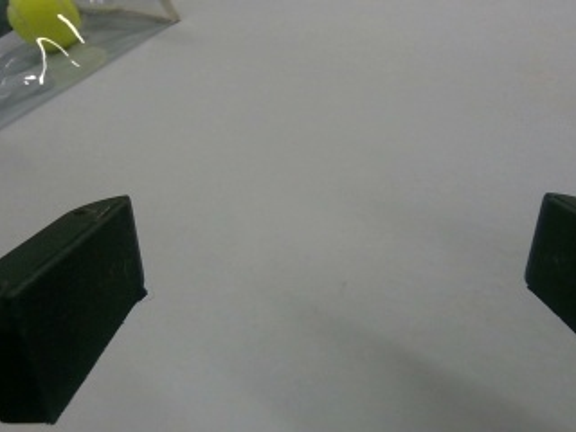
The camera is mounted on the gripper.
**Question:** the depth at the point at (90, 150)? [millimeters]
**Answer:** 292 mm

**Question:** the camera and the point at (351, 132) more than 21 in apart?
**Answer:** no

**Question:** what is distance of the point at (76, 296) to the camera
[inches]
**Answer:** 2.7 in

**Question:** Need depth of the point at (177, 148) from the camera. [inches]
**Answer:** 10.5 in

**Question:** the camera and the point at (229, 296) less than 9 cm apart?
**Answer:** no

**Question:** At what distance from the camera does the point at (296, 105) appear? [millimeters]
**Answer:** 269 mm

